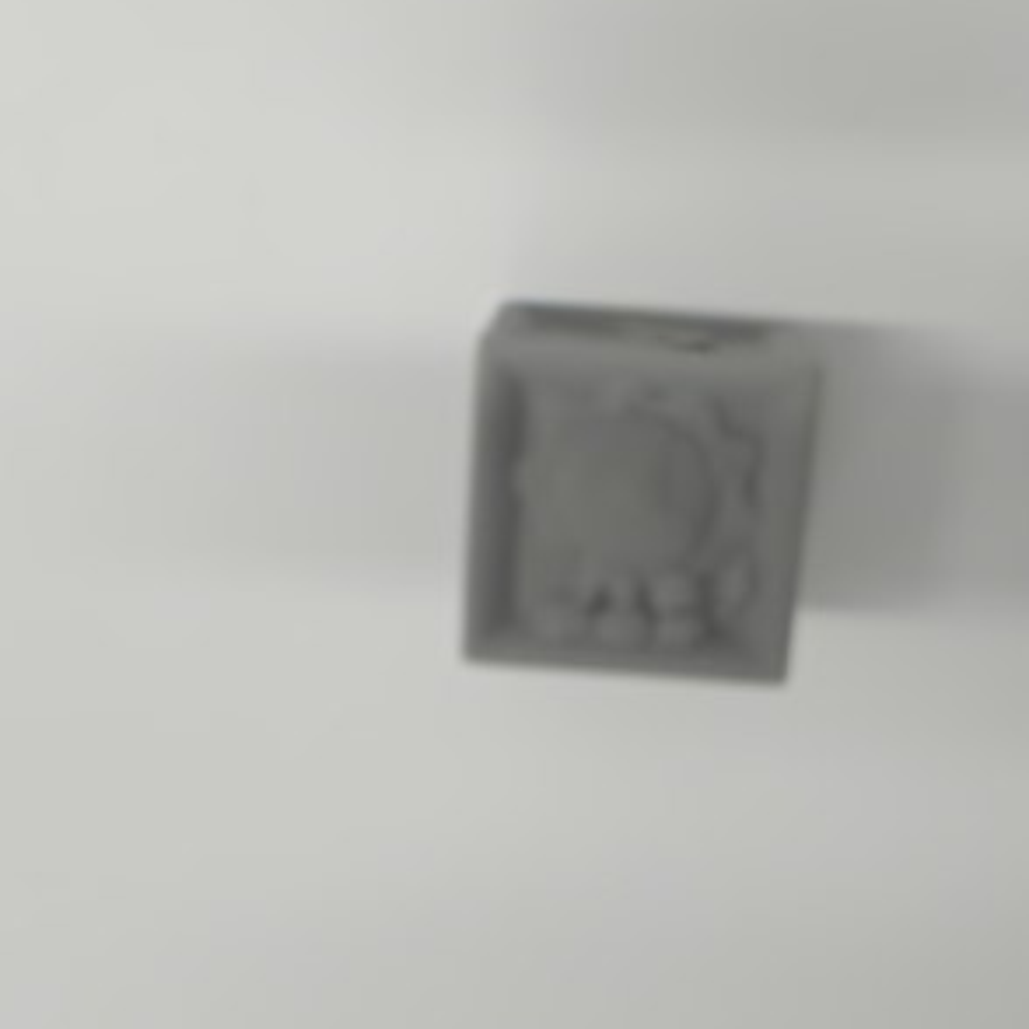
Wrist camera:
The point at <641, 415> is 5.2 centimetres above the table.
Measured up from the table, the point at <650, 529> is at 5.2 centimetres.
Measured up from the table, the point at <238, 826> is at 0.0 centimetres.
